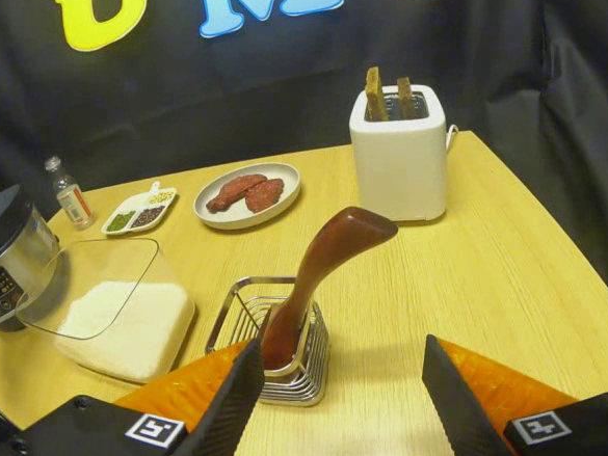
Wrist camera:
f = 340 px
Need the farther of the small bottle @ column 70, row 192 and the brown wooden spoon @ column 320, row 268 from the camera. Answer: the small bottle
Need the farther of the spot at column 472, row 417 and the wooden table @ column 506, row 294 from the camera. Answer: the wooden table @ column 506, row 294
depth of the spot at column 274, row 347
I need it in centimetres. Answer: about 23.6 cm
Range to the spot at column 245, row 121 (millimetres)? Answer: about 821 mm
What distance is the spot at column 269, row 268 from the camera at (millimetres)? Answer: about 445 mm
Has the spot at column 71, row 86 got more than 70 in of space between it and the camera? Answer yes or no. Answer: no
